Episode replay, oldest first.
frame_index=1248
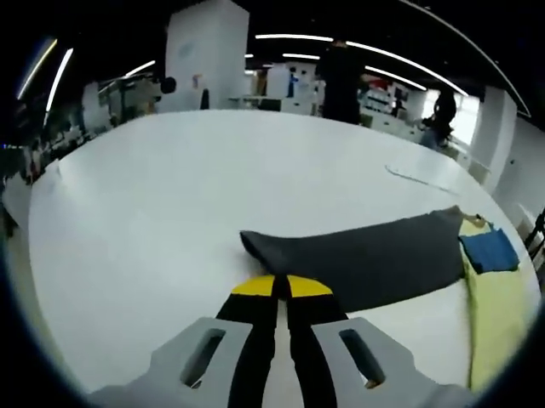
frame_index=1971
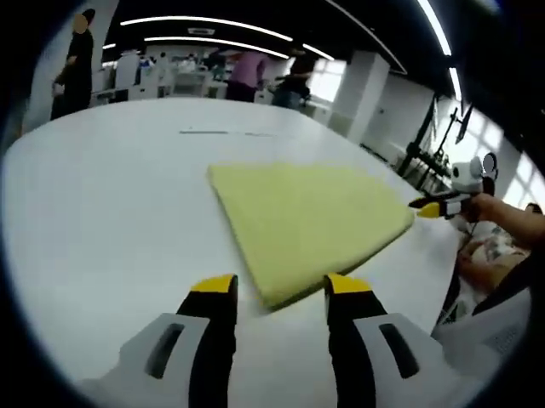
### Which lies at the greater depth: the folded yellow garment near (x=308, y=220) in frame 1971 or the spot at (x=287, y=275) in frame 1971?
folded yellow garment near (x=308, y=220) in frame 1971

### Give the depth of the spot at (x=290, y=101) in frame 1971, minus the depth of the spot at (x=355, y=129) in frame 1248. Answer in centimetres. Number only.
133.7

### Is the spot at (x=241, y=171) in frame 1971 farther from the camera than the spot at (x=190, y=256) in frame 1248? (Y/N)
Y.

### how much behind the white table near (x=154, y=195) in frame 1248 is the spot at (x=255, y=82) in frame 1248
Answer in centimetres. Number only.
183.1

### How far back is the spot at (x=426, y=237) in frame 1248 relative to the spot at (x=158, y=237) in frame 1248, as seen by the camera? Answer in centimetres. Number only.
2.8

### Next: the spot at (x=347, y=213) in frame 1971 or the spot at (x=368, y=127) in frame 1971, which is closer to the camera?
spot at (x=347, y=213) in frame 1971

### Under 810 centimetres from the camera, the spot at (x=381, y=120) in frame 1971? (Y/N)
Y.

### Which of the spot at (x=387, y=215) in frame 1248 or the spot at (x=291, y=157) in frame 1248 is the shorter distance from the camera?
spot at (x=387, y=215) in frame 1248

